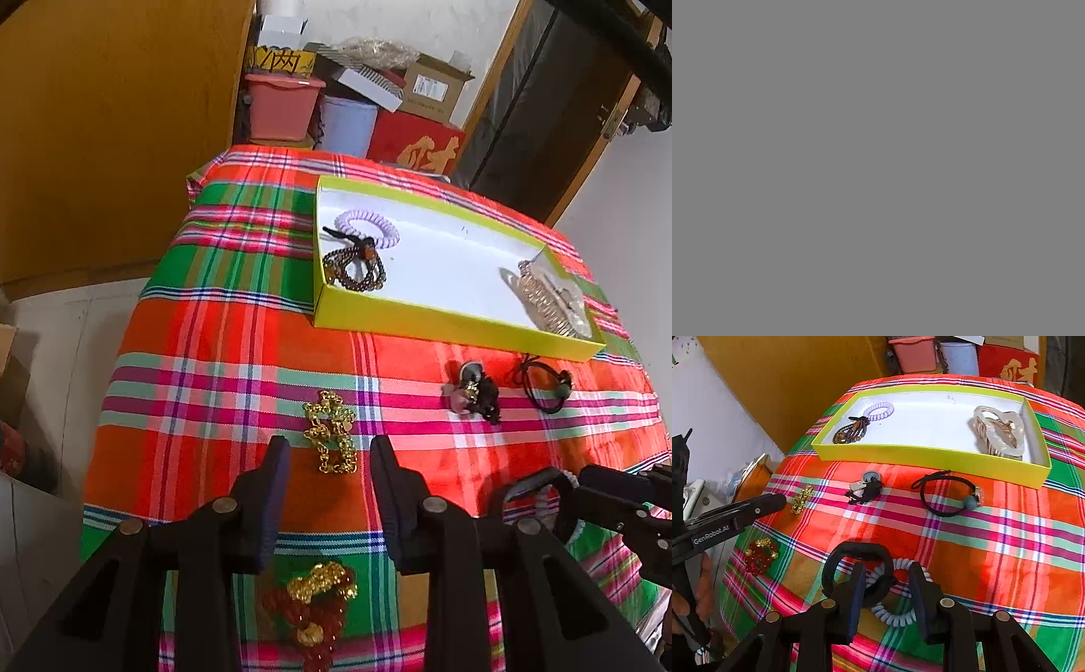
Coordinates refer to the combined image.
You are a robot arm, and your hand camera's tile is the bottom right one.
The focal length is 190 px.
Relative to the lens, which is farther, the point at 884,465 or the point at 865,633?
the point at 884,465

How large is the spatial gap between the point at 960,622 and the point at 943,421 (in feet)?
0.784

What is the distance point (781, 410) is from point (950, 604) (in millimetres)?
1095

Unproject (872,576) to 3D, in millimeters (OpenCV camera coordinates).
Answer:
(-5, 59, 143)

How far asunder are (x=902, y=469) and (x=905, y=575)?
0.113m

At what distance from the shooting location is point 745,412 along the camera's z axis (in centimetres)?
83.1

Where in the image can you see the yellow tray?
(926, 458)

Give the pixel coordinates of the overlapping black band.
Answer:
(857, 553)

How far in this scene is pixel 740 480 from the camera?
0.743 m

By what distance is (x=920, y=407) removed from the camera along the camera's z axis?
26.0 centimetres

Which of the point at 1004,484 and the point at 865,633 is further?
the point at 1004,484

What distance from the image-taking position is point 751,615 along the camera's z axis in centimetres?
16.0

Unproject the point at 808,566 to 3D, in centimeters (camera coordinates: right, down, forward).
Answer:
(-7.2, 6.2, 17.4)

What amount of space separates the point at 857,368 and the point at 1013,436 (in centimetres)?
71.0

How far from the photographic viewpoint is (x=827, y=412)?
36.6cm

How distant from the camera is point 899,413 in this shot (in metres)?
0.264

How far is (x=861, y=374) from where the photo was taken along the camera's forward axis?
0.640 meters

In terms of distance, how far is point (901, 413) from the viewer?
0.865ft

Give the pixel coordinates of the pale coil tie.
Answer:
[898, 616]

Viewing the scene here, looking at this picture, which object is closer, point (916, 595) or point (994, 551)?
point (916, 595)
